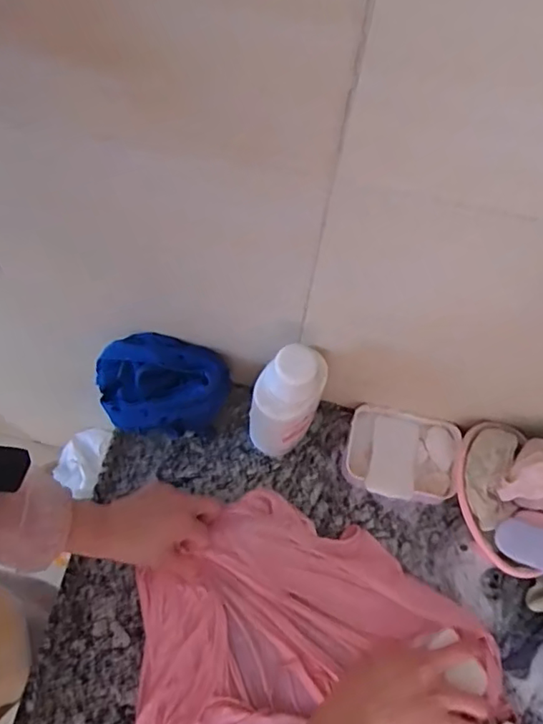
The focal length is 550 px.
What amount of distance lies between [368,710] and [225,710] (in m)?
0.141

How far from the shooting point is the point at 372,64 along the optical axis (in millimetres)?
250

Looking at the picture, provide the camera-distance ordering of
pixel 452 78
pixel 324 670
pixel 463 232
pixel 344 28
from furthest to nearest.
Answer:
pixel 324 670 → pixel 463 232 → pixel 452 78 → pixel 344 28

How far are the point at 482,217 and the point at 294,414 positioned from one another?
25.1 cm

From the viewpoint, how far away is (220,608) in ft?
1.915

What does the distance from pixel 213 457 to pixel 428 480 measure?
250 millimetres

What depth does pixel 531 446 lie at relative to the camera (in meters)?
0.578

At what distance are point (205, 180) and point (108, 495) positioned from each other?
1.354 feet

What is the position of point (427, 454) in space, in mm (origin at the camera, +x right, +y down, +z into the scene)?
(182, 108, 648)

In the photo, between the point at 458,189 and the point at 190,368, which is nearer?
the point at 458,189

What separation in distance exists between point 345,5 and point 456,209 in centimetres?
13.6

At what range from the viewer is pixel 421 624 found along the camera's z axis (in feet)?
1.898

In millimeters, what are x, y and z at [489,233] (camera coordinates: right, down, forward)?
(132, -78, 334)

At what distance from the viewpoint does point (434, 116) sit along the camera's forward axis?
275 mm

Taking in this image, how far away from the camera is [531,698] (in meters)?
0.565

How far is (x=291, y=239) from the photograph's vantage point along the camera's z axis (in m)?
0.379

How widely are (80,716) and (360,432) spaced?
16.01 inches

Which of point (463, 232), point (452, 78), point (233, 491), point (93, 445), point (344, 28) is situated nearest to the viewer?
point (344, 28)

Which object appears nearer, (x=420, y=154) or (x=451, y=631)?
(x=420, y=154)

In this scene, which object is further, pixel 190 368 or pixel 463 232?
pixel 190 368

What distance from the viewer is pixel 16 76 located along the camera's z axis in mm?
304

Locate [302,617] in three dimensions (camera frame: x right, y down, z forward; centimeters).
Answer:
(3.3, 26.9, 58.8)

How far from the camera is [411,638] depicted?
573mm
